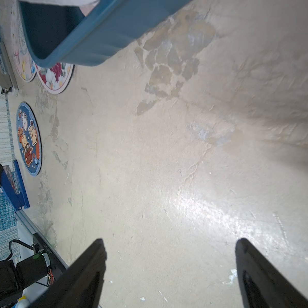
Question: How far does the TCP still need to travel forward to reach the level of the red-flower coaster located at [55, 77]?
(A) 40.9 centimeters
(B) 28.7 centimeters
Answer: (B) 28.7 centimeters

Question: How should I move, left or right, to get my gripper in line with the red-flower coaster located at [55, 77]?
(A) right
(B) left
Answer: (B) left

